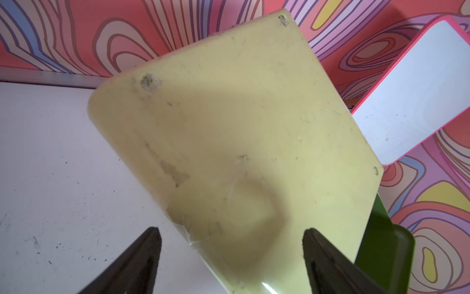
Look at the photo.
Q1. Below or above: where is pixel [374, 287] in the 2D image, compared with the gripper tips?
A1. below

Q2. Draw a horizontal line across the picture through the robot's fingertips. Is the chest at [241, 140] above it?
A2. yes

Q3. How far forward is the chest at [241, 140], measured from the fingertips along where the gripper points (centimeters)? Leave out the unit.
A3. 3.3

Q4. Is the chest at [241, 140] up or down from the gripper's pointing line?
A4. up

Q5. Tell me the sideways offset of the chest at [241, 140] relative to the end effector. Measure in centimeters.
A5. 0.4 right

